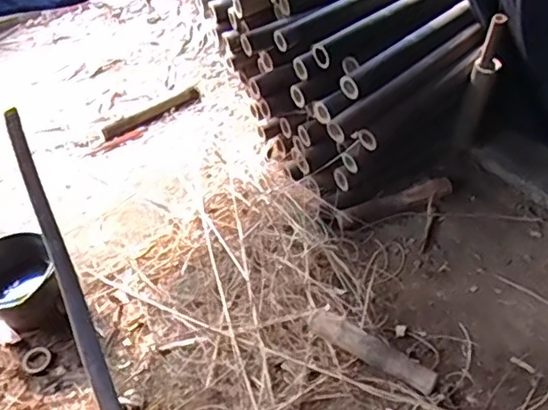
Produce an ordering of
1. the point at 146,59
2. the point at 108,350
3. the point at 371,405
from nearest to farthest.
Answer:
the point at 371,405 < the point at 108,350 < the point at 146,59

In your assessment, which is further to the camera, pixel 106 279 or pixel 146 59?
pixel 146 59

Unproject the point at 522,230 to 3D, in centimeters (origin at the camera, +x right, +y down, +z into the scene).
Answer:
(75.9, 7.9, 187.6)

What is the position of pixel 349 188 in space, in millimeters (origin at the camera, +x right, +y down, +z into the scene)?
(234, -49, 1897)

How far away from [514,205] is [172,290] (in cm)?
111.4

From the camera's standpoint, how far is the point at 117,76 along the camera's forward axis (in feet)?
9.141

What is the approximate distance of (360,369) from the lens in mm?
1603

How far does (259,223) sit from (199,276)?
256mm

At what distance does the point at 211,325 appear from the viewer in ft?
5.669

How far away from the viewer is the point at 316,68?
71.18 inches

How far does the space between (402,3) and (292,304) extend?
96.4 cm

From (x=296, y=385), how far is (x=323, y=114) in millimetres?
786

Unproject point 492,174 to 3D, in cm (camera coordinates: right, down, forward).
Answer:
(71.5, -9.9, 201.2)

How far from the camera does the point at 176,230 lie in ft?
6.565

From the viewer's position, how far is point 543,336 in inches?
63.77

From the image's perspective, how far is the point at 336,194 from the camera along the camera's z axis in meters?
1.886

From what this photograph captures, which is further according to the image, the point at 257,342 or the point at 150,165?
the point at 150,165

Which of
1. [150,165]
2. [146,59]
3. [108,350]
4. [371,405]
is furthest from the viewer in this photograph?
[146,59]

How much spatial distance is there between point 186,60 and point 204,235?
1118 mm

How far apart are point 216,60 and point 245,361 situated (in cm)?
150.8

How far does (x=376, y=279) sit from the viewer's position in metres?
1.811

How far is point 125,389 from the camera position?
1629 mm

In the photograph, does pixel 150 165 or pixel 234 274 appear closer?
pixel 234 274
